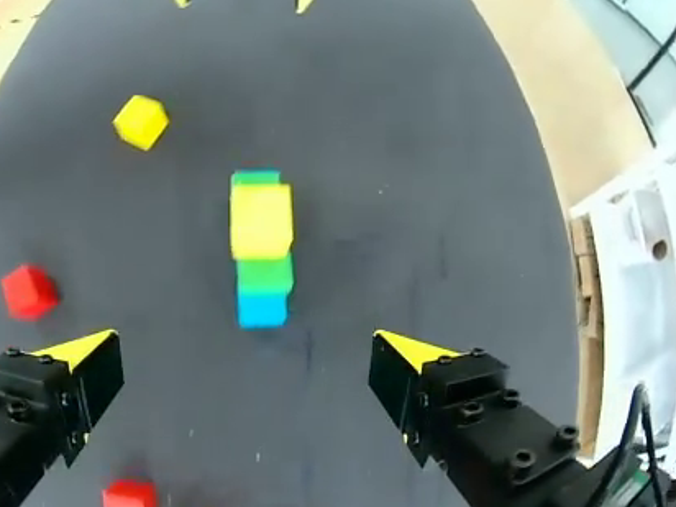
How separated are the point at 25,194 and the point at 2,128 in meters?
0.108

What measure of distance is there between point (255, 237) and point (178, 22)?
32.2 cm

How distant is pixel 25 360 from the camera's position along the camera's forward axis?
5.7cm

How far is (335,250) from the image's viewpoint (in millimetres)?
270

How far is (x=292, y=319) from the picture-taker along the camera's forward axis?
248 mm

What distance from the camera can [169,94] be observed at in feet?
0.902

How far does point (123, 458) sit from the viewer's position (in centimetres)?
18.9

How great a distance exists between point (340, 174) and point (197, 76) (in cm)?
17.3

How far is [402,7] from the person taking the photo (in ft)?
1.267

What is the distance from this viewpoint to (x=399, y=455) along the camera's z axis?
0.238 metres

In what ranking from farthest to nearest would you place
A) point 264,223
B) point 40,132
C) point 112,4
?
point 112,4 > point 40,132 > point 264,223

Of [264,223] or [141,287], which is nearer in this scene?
[264,223]

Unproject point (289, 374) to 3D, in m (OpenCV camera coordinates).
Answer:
(-0.031, 0.087, 0.237)

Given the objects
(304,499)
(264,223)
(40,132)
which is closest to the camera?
(264,223)

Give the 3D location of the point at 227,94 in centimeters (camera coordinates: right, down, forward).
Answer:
(-9.9, -14.9, 28.8)

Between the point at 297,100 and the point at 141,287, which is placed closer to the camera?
the point at 141,287

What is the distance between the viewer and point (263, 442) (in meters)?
0.219

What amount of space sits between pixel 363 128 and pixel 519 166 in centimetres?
18.6

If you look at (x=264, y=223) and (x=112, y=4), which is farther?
(x=112, y=4)

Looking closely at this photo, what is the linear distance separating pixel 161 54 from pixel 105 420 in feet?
1.163

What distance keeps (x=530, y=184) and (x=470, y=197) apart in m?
0.096

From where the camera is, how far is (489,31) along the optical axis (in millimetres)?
420

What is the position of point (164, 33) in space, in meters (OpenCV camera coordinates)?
(-0.183, -0.247, 0.295)
